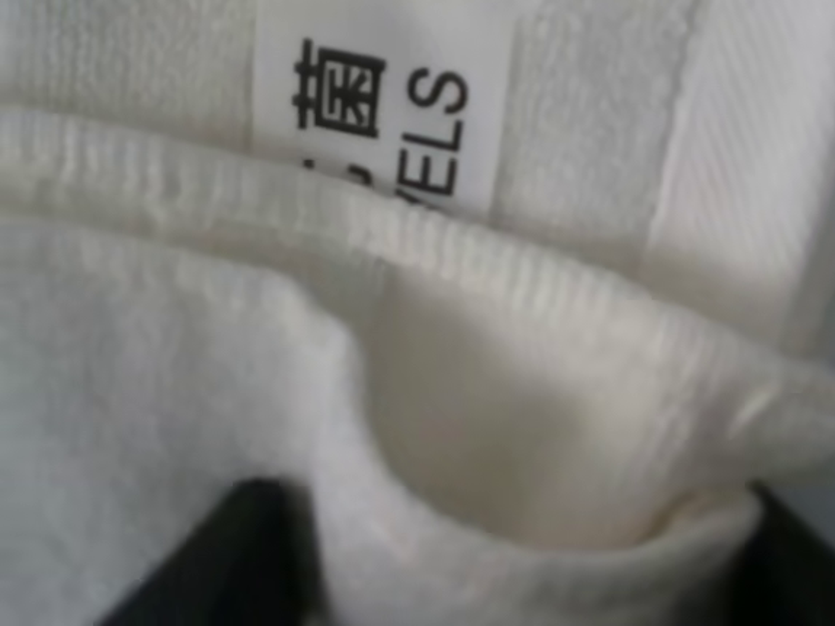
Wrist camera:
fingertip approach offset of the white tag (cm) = 0.7
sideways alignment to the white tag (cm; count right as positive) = -1.2
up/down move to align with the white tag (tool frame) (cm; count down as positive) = -5.4
